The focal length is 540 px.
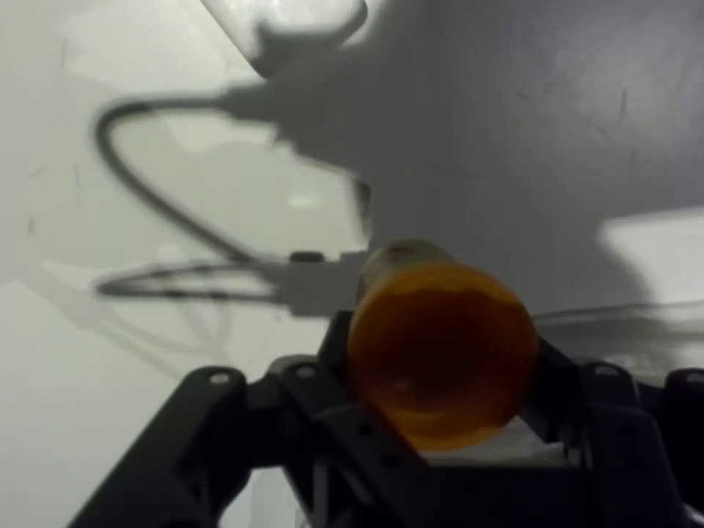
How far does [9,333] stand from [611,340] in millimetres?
293

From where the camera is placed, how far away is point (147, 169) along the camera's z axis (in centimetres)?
22.6

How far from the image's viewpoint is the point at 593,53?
0.702ft

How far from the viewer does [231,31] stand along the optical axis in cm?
20.4

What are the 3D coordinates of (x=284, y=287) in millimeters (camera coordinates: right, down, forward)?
(-32, 11, 255)

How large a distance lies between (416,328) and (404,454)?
0.06 meters

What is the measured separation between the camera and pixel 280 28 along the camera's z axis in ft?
0.67

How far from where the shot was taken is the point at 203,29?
203 mm

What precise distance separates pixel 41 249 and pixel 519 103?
0.719 feet

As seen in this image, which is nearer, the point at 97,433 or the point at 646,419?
the point at 646,419

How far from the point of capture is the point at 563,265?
0.25 m

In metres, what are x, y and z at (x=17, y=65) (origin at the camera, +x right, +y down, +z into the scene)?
(-0.131, -0.078, 0.206)

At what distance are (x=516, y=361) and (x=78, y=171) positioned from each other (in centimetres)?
19.2

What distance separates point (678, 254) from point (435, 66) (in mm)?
143

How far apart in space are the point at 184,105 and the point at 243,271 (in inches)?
3.07

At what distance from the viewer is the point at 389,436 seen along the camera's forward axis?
0.09 m

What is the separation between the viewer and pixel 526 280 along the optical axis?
0.26m

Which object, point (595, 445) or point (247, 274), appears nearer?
point (595, 445)

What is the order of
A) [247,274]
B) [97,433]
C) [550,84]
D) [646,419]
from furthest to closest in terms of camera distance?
[97,433]
[247,274]
[550,84]
[646,419]

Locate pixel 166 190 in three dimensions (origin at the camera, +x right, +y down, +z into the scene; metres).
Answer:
(-0.081, -0.032, 0.231)

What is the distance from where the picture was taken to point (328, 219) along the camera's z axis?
240 millimetres

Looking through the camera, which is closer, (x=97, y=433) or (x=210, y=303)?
(x=210, y=303)

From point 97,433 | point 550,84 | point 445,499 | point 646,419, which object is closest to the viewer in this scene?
point 445,499
